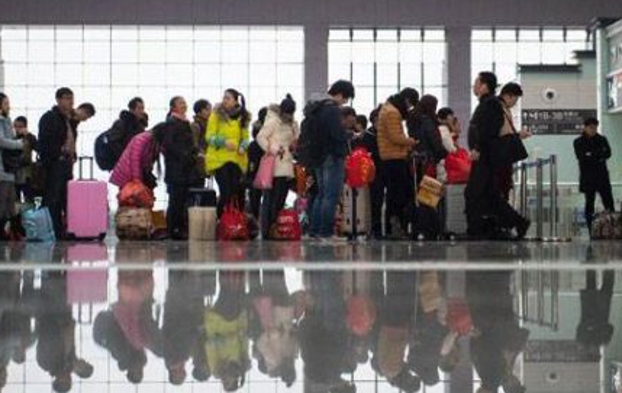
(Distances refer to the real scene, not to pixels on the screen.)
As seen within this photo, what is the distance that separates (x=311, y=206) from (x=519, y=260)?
24.1ft

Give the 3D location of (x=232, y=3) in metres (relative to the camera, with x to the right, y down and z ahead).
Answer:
(-1.97, -4.86, 36.33)

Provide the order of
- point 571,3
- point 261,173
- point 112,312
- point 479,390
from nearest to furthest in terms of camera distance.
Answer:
point 479,390 → point 112,312 → point 261,173 → point 571,3

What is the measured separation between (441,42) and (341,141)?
23.7 m

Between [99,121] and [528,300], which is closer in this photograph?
[528,300]

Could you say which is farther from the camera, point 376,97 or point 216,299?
point 376,97

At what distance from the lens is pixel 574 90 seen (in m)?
29.7

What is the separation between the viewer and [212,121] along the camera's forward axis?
1551 cm

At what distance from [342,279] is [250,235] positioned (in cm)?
941

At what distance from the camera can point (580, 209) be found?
22.2 m

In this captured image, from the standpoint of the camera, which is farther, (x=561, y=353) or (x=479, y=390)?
(x=561, y=353)

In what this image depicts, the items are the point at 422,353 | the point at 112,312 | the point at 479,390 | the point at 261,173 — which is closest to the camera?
the point at 479,390

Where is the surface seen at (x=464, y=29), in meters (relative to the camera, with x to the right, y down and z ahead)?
(3.91, -4.24, 36.83)

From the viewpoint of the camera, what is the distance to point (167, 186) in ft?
53.3

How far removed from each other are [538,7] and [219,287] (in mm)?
31435

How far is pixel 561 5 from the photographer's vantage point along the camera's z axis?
1436 inches

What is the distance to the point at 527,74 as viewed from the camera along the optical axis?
1175 inches

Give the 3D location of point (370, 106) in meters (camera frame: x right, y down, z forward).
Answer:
(1.58, -2.39, 38.44)

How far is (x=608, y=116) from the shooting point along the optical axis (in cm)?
2753

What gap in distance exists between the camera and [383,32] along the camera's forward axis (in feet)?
124

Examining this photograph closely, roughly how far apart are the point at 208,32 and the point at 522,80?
1085cm

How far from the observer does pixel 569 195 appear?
2075cm

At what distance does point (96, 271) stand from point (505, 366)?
466 centimetres
